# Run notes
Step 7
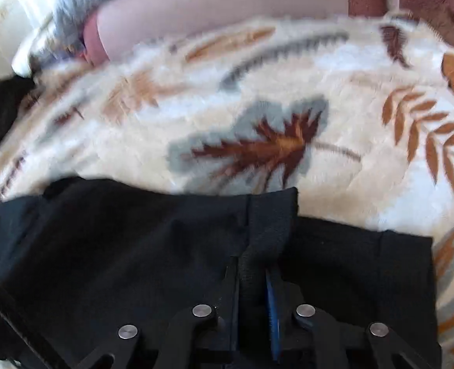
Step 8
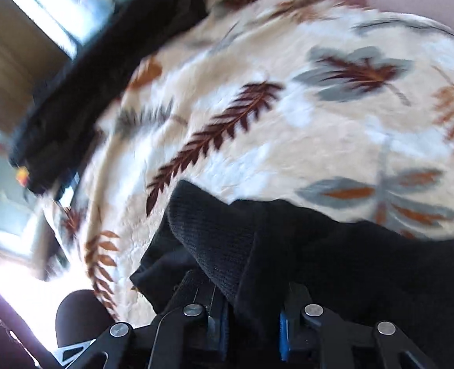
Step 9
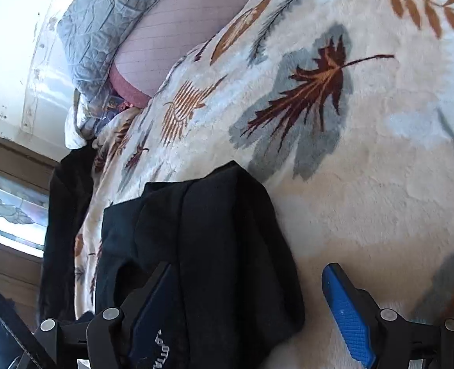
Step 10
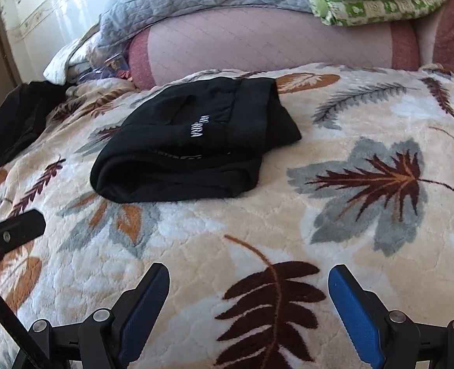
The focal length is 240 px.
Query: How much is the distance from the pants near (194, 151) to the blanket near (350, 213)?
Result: Looks like 13.5 cm.
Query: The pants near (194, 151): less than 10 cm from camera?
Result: no
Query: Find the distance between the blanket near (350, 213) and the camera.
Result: About 16.3 cm.
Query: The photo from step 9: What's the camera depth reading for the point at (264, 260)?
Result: Around 12.2 cm.
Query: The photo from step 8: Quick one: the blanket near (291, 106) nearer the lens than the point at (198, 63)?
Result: yes
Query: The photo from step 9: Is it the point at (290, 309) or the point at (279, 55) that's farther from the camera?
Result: That would be the point at (279, 55).
